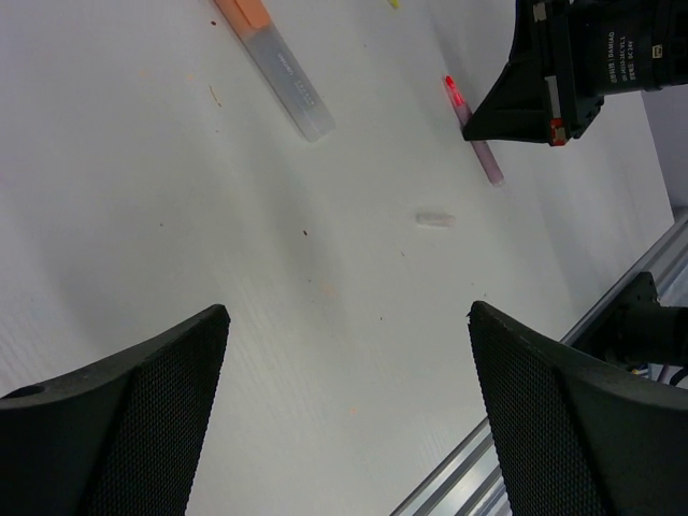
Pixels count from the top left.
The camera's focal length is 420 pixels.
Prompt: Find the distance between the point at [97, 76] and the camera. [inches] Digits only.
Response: 8.5

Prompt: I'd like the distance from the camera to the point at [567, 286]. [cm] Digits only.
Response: 43.6

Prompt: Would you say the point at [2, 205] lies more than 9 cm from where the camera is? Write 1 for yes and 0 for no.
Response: 1

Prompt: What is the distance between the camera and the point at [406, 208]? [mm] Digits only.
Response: 323

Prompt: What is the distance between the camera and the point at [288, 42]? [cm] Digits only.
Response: 27.7

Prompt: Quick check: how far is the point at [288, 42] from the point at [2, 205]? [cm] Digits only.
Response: 18.9

